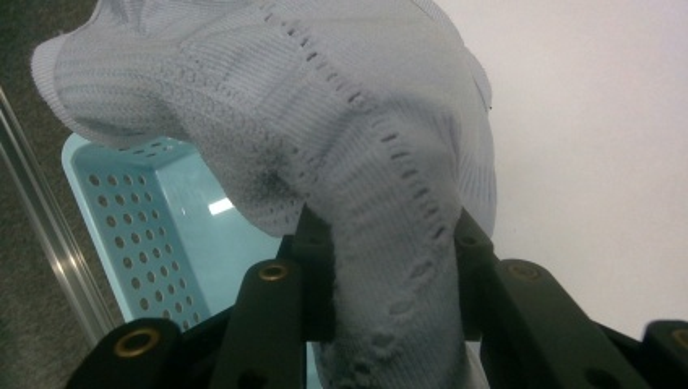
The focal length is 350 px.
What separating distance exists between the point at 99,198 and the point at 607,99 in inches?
15.70

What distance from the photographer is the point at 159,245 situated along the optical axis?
27.1cm

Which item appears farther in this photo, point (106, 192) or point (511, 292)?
point (106, 192)

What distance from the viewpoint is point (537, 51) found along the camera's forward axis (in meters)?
0.294

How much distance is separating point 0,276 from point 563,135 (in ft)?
4.667

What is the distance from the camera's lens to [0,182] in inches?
39.40

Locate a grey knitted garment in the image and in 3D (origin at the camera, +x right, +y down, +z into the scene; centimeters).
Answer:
(357, 161), at (0.3, -0.8, 8.3)

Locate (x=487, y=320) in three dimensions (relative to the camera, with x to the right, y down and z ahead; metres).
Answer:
(0.029, 0.026, 0.071)

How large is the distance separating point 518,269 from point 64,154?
0.856 ft

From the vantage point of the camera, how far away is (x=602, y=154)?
0.976ft

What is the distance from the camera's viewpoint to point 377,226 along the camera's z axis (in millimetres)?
80

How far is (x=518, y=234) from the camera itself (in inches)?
11.86

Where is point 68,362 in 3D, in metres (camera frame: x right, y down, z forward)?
(-0.824, 0.503, 1.047)

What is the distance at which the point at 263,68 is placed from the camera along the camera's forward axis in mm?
87

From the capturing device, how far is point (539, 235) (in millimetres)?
301

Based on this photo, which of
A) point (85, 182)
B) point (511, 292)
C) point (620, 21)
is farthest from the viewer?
point (620, 21)
